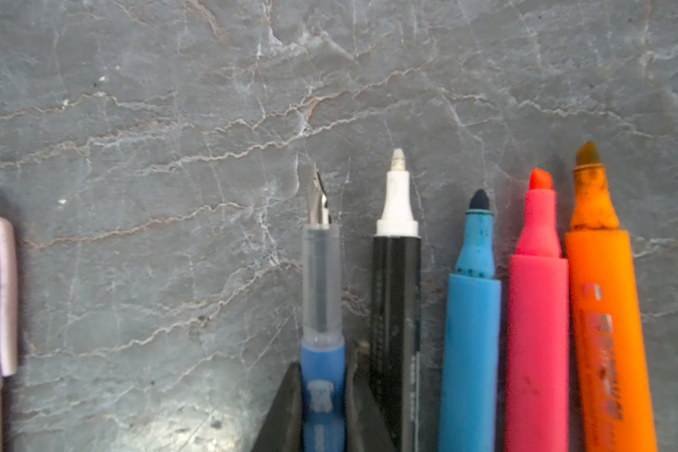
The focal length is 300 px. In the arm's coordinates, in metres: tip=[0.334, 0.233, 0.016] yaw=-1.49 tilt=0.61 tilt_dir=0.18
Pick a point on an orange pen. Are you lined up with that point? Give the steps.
Orange pen: at (607, 326)
Going straight down, the gripper lands at: (320, 383)
Gap right in the image: about 0.082 m
Gap up in the image: about 0.018 m
Image right, in the arm's axes = (cos(yaw), sin(yaw)) = (cos(-1.49), sin(-1.49)) = (0.081, -0.997)
Image up, in the arm's axes = (-sin(yaw), cos(yaw)) = (0.997, 0.081)
Move = gap right * image right + gap up * image up = 0.082 * (0.081, -0.997) + 0.018 * (0.997, 0.081) = (0.025, -0.080) m
Target = tip + move = (0.334, 0.233) + (0.025, -0.080) = (0.359, 0.153) m
Distance to move = sqrt(0.025^2 + (-0.080)^2) = 0.084 m
Lined up (within 0.02 m)? 0.084 >= 0.02, so no
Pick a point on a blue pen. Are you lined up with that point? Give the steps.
Blue pen: at (467, 416)
Going straight down, the gripper lands at: (320, 383)
Gap right in the image: about 0.041 m
Gap up in the image: about -0.003 m
Image right, in the arm's axes = (cos(yaw), sin(yaw)) = (cos(-1.49), sin(-1.49)) = (0.081, -0.997)
Image up, in the arm's axes = (-sin(yaw), cos(yaw)) = (0.997, 0.081)
Move = gap right * image right + gap up * image up = 0.041 * (0.081, -0.997) + (-0.003) * (0.997, 0.081) = (0.000, -0.041) m
Target = tip + move = (0.334, 0.233) + (0.000, -0.041) = (0.334, 0.192) m
Distance to move = sqrt(0.000^2 + (-0.041)^2) = 0.041 m
Lined up (within 0.02 m)? 0.041 >= 0.02, so no
